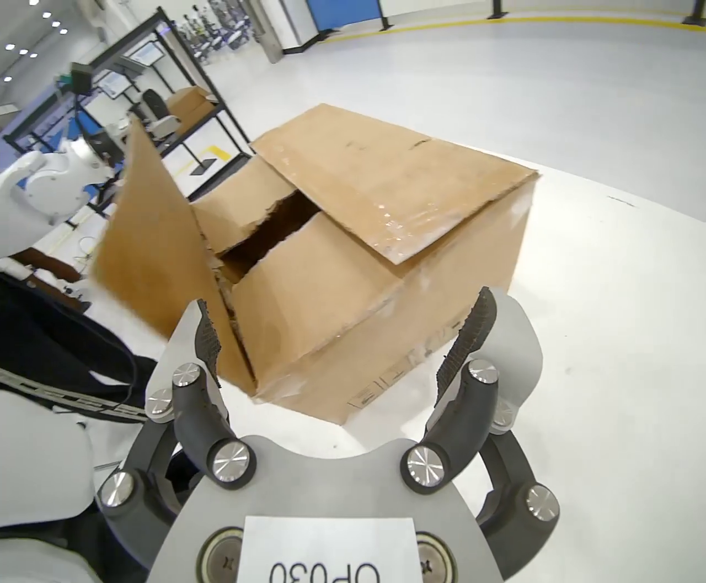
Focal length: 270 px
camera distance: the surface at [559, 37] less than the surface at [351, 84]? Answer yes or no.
Yes.
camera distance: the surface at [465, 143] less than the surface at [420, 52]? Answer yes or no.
Yes.
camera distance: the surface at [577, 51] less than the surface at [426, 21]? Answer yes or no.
Yes.
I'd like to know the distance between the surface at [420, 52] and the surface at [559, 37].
1.11 m.
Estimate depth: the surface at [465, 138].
1.43 m.
